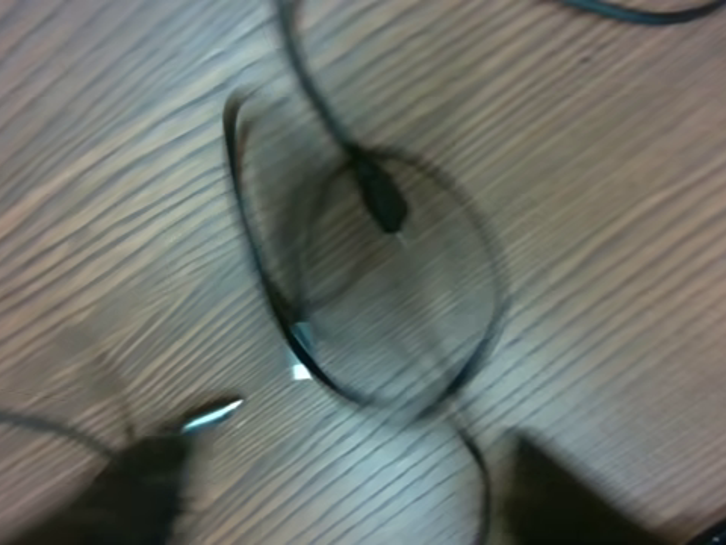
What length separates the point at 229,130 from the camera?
0.673 ft

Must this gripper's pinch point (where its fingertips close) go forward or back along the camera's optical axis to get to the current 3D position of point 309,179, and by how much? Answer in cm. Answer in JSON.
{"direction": "forward", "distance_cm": 11.9}

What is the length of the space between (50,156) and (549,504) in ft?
0.720

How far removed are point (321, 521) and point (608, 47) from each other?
0.887 ft

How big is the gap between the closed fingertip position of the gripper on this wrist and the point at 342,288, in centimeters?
13.7

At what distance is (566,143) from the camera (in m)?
0.221

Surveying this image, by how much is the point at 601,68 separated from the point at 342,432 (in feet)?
0.683

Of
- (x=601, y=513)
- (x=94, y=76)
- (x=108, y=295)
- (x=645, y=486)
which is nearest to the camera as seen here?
(x=601, y=513)

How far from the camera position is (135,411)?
23.6 cm

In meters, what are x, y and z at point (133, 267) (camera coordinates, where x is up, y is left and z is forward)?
(0.002, 0.102, 0.217)

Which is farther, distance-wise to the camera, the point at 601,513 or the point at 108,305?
the point at 108,305

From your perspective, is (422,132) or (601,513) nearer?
(601,513)

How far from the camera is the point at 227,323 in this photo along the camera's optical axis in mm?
228

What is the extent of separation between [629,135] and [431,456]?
0.605 ft

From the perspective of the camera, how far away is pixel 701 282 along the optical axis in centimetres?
24.8

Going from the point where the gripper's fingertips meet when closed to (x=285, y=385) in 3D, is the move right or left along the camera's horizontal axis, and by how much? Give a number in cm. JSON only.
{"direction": "left", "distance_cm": 3.6}

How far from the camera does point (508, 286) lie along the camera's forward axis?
23.8 cm

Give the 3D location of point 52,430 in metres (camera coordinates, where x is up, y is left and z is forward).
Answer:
(-0.077, 0.151, 0.234)

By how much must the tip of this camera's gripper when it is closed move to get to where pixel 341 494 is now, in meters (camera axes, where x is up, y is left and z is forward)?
(-0.084, 0.010, 0.166)

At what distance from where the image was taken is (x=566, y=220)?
231mm

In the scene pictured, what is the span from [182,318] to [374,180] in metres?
0.108

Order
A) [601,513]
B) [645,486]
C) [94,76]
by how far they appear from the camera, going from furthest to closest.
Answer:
[645,486] → [94,76] → [601,513]

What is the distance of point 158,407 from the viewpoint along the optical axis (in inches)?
9.31

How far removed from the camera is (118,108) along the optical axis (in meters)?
0.198

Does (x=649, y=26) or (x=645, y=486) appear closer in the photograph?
(x=649, y=26)

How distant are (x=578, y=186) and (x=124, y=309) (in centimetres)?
21.6

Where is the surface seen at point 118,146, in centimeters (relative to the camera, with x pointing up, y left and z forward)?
(5.3, 10.2, 20.2)
